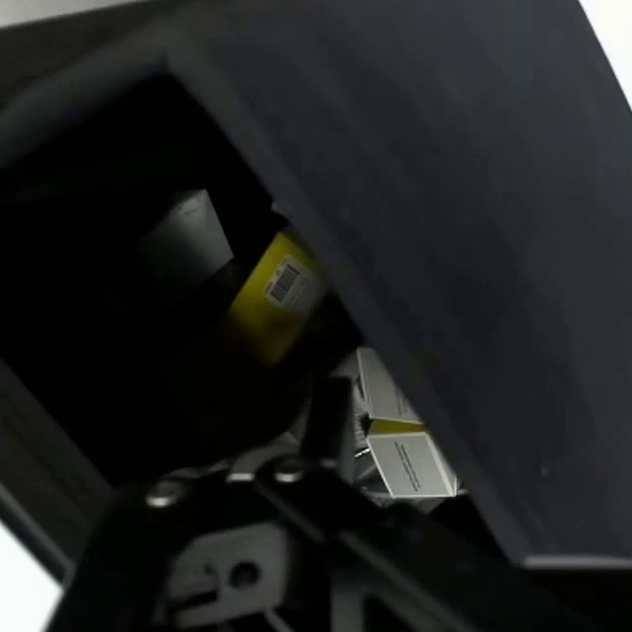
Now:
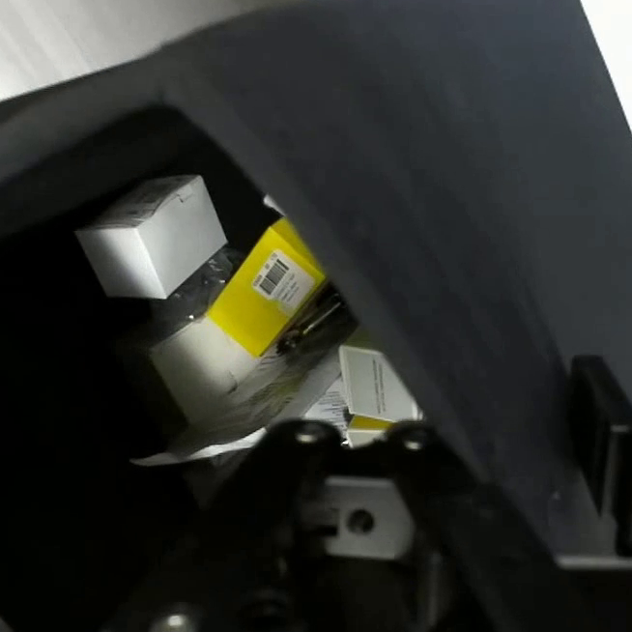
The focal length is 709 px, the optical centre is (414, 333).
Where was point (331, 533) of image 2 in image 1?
on the gripper
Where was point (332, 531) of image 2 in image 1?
on the gripper
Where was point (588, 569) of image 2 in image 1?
on the gripper
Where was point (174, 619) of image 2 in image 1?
on the gripper
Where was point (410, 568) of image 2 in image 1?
on the gripper
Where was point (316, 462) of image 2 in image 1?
on the gripper
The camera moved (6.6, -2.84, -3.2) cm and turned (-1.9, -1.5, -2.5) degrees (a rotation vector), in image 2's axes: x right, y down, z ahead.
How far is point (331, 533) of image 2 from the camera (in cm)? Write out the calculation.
In image 1: it moves with the camera, so can't triangulate
Depth ≈ 10.3 cm
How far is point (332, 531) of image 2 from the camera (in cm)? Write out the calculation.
In image 1: it moves with the camera, so can't triangulate
Depth ≈ 10.3 cm
